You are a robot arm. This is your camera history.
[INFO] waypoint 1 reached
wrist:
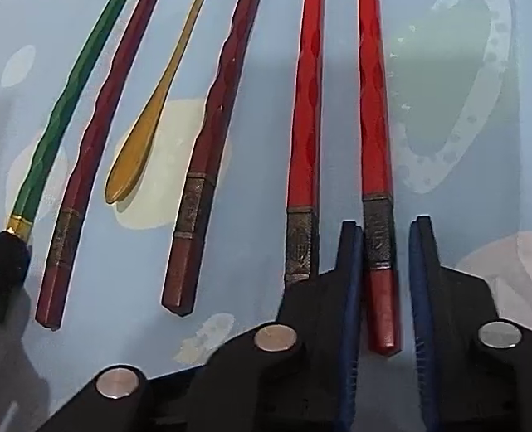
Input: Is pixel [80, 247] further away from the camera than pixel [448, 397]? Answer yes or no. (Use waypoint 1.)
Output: Yes.
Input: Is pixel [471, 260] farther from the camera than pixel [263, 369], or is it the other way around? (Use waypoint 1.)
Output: The more distant is pixel [471, 260].
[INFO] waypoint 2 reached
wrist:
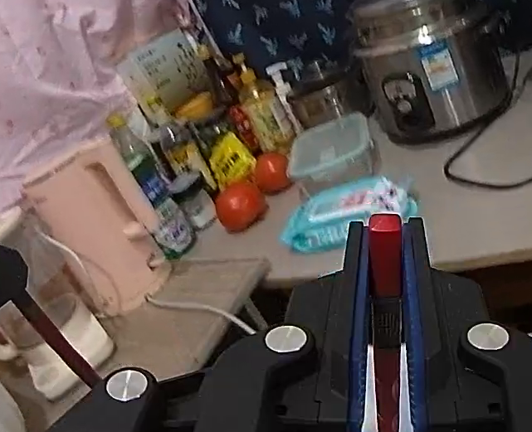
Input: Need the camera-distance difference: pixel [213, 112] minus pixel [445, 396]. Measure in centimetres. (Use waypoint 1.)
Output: Pixel [213, 112] is farther by 9.2 cm.
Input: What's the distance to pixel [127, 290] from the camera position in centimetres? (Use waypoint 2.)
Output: Approximately 76.1 cm.
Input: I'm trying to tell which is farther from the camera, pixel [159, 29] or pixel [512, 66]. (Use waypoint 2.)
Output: I'd go with pixel [159, 29].
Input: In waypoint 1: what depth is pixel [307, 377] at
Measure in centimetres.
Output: That's 7.7 cm.
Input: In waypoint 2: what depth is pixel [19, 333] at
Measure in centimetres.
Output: 71.6 cm, roughly.
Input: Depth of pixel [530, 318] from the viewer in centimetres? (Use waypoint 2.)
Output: It's 71.0 cm away.
